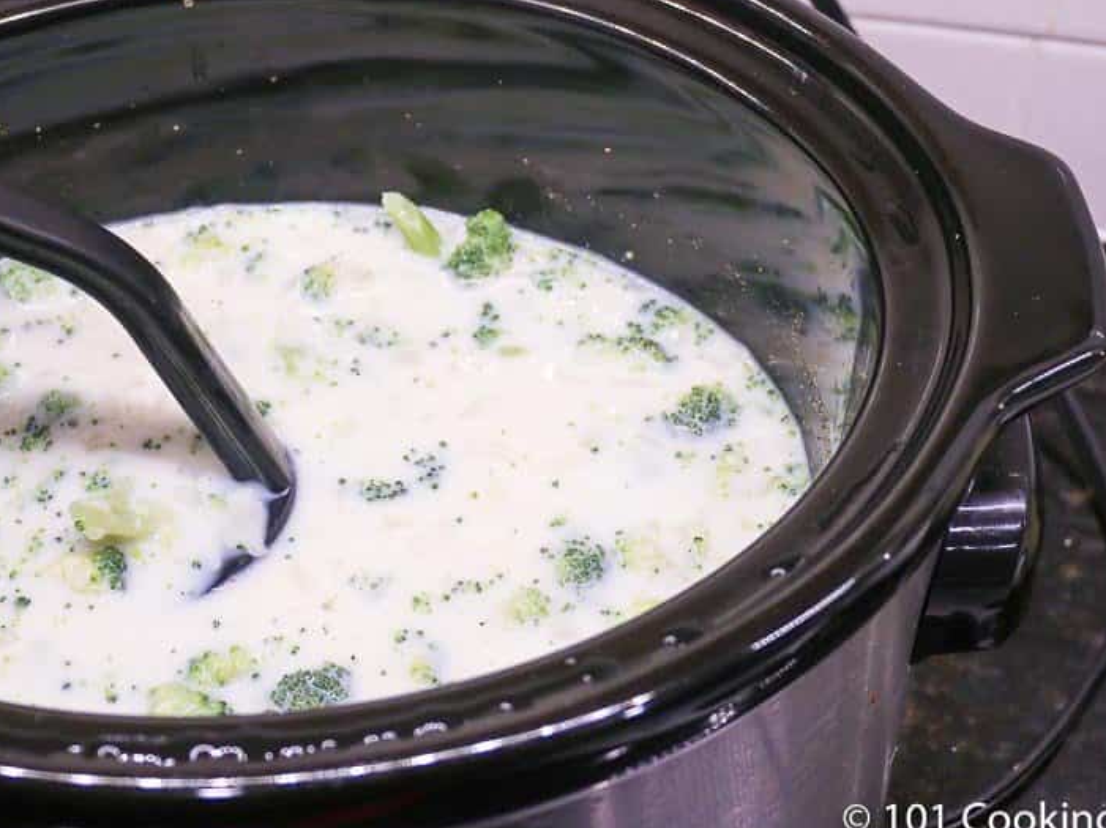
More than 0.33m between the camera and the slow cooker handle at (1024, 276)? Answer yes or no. Yes.
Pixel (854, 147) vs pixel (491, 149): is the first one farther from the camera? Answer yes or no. No.
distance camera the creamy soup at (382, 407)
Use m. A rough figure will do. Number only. 0.66
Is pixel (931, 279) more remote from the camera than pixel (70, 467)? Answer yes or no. No.
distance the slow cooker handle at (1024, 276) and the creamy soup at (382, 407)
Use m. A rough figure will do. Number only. 0.17
